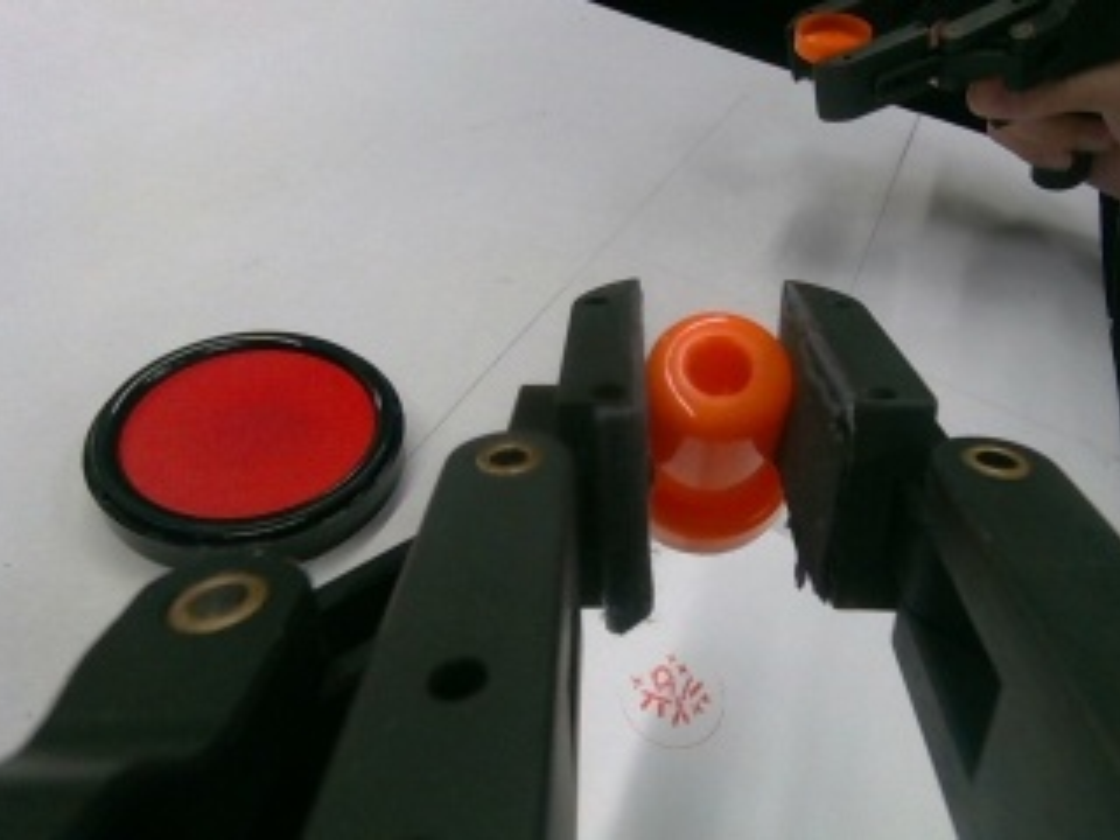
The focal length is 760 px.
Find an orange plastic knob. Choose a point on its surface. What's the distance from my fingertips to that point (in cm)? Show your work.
Where the fingertips would meet: pixel (691, 387), depth ≈ 10.8 cm
Orange plastic knob: pixel (715, 358), depth ≈ 10.2 cm
Forward = object depth - fingertip depth = 10.2 - 10.8 = -0.6 cm
Right of the fingertips ≈ 0.3 cm
Down from the fingertips ≈ -0.4 cm
Straight-line distance = √(forward² + right² + down²) = √((-0.6)² + 0.3² + (-0.4)²) = 0.8 cm
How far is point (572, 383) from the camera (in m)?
0.084
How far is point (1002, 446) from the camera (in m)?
0.078
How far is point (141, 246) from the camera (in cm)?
23.5
